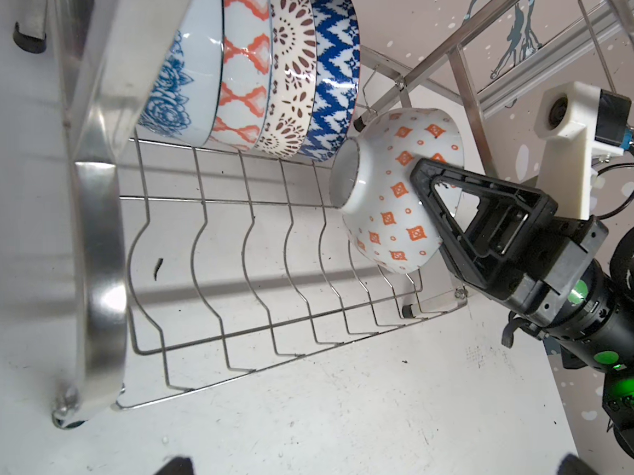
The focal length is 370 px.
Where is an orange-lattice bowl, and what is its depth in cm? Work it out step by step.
Location: (245, 55)
Edges: (223, 44), (271, 46)
Apparent span = √((271 − 223)² + (46 − 44)²) = 48 px
Physical span ≈ 2.3 cm
Depth = focal length × physical span / apparent span = 370 × 2.3 / 48 = 17.7 cm
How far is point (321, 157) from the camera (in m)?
0.267
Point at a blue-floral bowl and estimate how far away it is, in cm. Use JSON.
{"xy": [173, 89], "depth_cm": 17.8}
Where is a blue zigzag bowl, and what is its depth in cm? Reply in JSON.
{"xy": [332, 77], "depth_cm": 22.5}
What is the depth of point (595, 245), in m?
0.205
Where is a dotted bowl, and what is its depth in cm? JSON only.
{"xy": [290, 65], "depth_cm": 21.1}
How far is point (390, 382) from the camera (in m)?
0.384
